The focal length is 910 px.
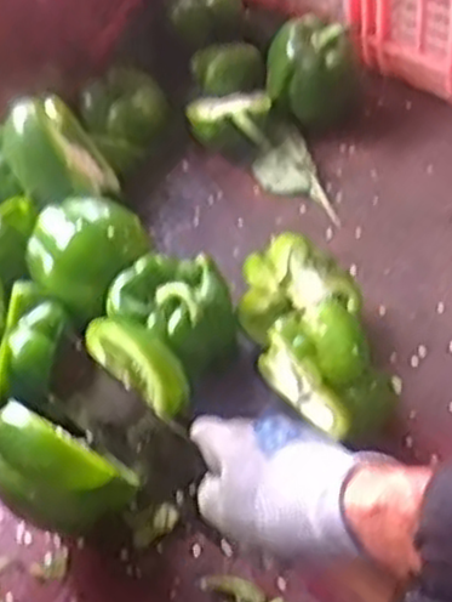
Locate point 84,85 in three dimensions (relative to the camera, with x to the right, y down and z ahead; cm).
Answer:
(-13.4, -20.3, 85.6)

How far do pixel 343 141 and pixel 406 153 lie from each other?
0.06 metres

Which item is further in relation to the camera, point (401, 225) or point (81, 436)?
point (401, 225)

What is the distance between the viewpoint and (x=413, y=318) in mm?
692

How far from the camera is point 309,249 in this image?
665mm

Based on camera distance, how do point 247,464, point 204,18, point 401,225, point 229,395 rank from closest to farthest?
point 247,464 → point 229,395 → point 401,225 → point 204,18

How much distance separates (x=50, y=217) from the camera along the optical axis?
697 millimetres

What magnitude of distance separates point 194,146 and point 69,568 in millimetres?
425

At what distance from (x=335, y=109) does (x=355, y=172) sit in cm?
6.0

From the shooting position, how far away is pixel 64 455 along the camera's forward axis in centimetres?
53.1

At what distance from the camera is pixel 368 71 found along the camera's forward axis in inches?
35.09

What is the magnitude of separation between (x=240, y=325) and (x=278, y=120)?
0.824 ft

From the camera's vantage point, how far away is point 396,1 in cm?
81.6

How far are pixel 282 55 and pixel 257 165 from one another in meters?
0.11

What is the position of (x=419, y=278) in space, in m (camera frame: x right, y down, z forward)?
(0.154, -0.018, 0.727)

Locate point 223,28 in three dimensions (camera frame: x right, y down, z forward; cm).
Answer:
(-0.2, -26.3, 87.5)

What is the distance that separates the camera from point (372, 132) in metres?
0.82

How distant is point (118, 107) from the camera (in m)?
0.83

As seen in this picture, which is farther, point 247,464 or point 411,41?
point 411,41

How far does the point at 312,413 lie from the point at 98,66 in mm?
426

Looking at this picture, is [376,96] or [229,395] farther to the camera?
[376,96]

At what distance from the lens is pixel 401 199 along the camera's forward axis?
789mm

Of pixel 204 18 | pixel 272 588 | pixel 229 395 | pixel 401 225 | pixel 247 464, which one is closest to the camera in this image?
pixel 247 464
